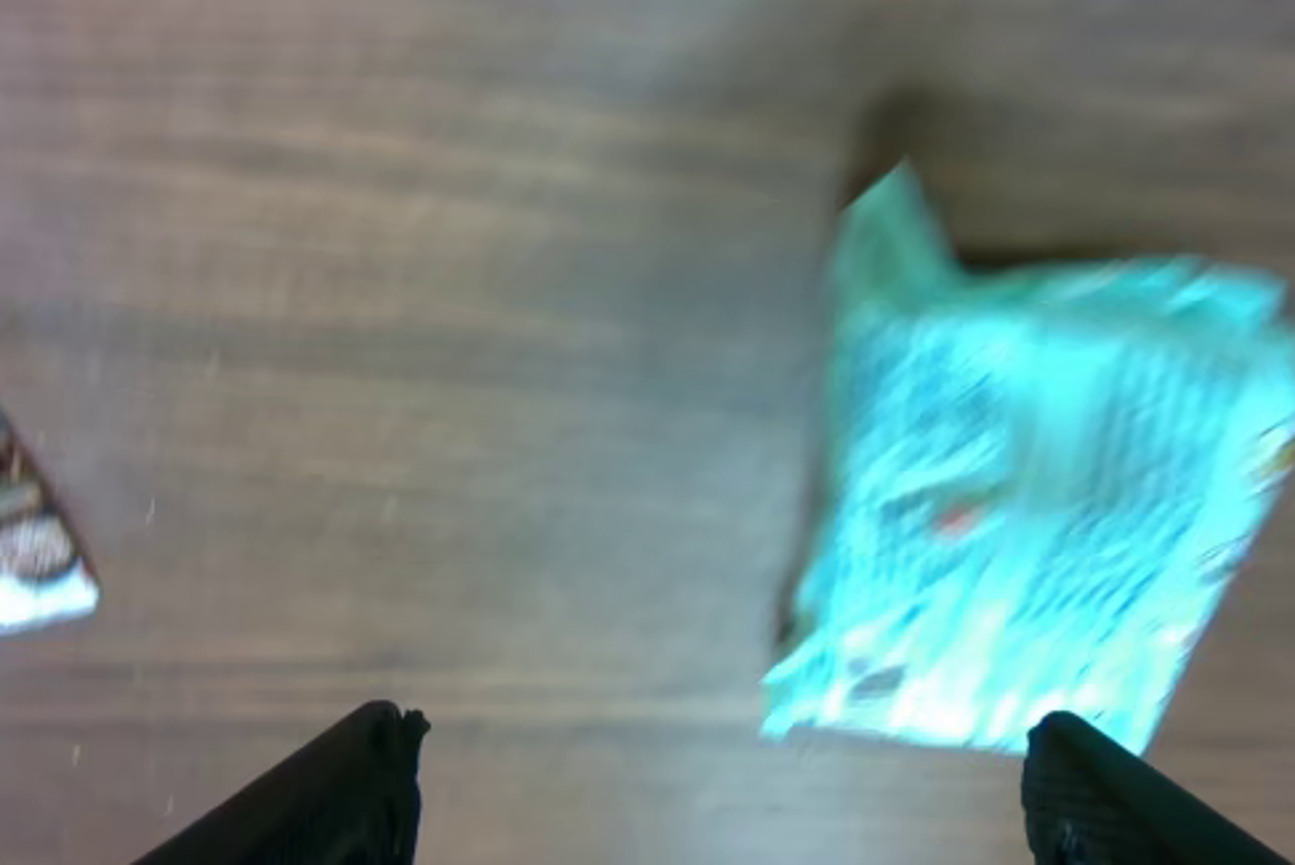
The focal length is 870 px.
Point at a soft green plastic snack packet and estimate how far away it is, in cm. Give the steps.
Location: (1078, 400)
Endpoints: (830, 451), (1260, 520)
Apparent span = √((1260 - 830)² + (520 - 451)²) = 436 px
Real span ≈ 6.8 cm
Distance = focal length · real span / apparent span = 870 · 6.8 / 436 = 13.6 cm
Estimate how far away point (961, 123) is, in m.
0.135
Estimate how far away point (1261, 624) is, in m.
0.180
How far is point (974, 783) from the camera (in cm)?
21.8
